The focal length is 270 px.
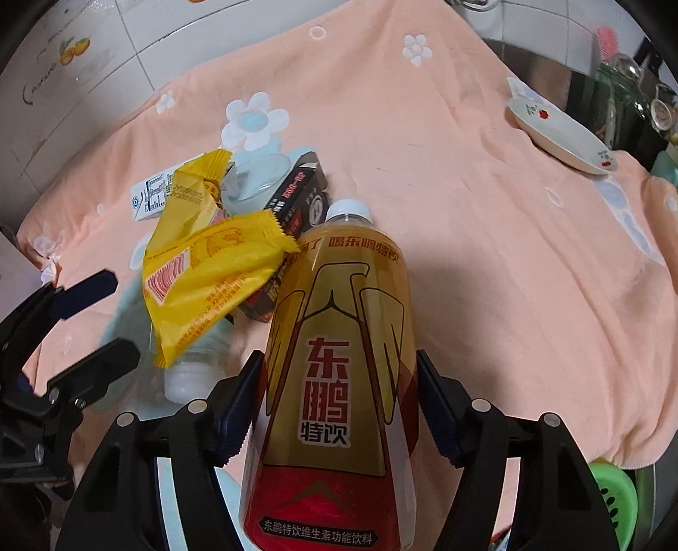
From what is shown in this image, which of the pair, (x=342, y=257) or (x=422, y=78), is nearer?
(x=342, y=257)

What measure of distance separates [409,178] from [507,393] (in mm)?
191

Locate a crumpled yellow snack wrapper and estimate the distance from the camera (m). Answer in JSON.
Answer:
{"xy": [204, 274], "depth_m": 0.110}

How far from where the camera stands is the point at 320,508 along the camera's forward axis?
50 mm

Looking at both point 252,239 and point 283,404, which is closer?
point 283,404

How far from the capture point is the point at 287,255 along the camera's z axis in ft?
0.39

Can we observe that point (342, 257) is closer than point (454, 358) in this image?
Yes

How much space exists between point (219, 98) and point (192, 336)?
13.51 inches

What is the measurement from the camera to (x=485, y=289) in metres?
0.15

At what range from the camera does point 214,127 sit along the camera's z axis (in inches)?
12.21

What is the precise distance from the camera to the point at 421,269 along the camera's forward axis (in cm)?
17.2

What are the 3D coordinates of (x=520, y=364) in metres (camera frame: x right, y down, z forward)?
(0.107, 0.051, 0.124)

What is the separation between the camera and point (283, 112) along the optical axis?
1.051 feet

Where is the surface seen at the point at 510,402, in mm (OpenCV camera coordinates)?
(98, 70, 114)

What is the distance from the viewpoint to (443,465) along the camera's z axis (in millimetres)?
105

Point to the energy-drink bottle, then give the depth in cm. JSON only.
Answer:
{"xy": [338, 373], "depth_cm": 8.0}

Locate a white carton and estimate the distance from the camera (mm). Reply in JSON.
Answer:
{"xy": [150, 198], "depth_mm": 207}

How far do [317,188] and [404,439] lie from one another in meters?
0.17

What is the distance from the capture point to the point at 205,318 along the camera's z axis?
0.365 ft

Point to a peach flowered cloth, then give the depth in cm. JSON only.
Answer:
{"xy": [488, 188], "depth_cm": 20.1}

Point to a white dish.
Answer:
[557, 136]

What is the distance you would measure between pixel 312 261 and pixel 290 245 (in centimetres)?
1.4

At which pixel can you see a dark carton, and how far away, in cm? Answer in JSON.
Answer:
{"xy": [301, 196], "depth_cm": 17.7}
